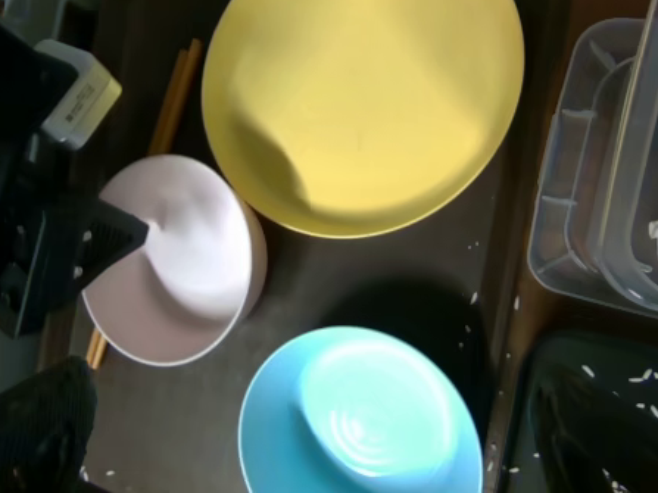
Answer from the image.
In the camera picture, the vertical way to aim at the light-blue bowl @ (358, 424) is down.
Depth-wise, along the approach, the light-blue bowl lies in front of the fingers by 5.1 inches.
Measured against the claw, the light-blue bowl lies right.
